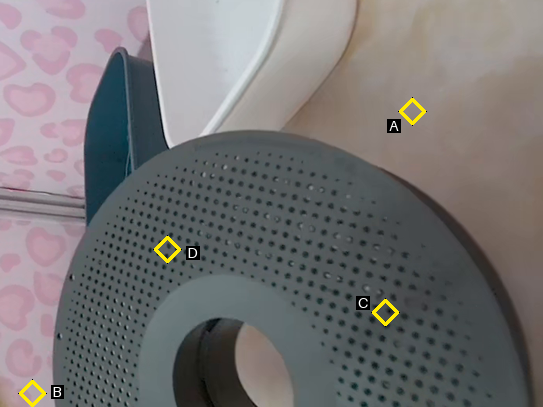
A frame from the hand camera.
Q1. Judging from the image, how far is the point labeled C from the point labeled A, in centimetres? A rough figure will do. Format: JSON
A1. {"answer_cm": 13}

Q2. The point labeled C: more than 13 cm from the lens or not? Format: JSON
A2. {"answer": true}

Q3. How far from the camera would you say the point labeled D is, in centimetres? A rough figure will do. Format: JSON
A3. {"answer_cm": 24}

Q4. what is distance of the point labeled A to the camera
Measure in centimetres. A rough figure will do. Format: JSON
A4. {"answer_cm": 30}

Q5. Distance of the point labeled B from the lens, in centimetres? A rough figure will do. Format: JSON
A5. {"answer_cm": 74}

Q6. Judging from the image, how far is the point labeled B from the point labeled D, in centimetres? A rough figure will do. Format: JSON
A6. {"answer_cm": 65}

